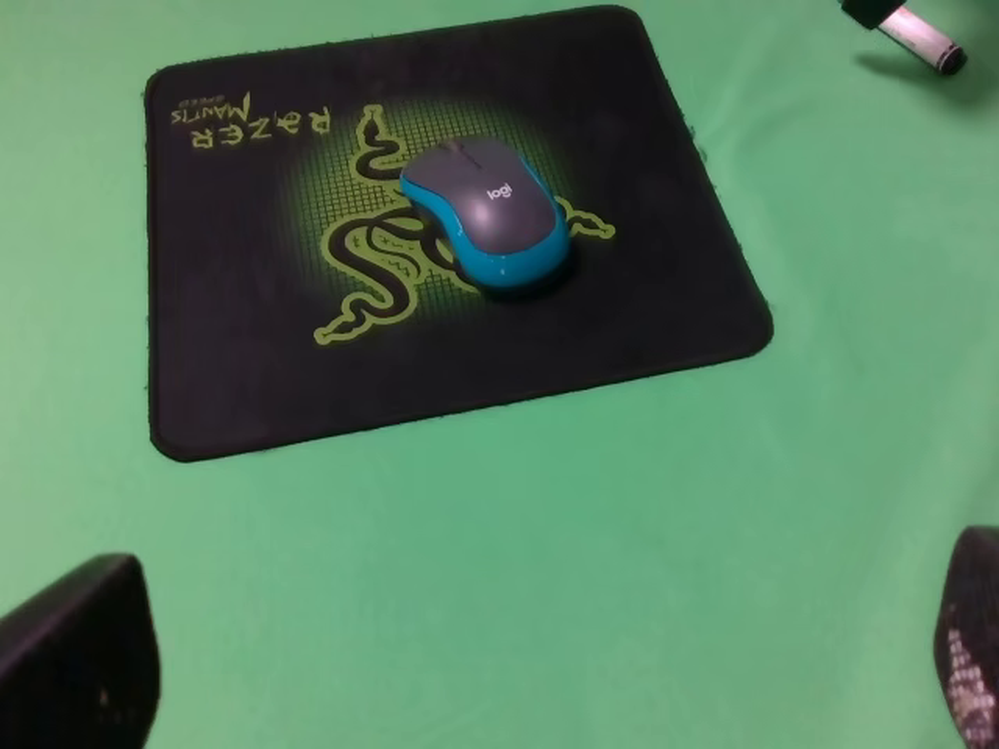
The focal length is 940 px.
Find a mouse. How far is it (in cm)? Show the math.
Pixel: (487, 211)
Edges: (450, 241), (537, 172)
Apparent size = sqrt((537 - 450)^2 + (241 - 172)^2) = 111 px
Physical size: about 5.1 cm
Distance from the camera = focal length * physical size / apparent size = 940 * 5.1 / 111 = 43.2 cm
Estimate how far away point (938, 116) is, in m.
0.50
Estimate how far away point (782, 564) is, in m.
0.37
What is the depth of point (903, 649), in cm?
35.2
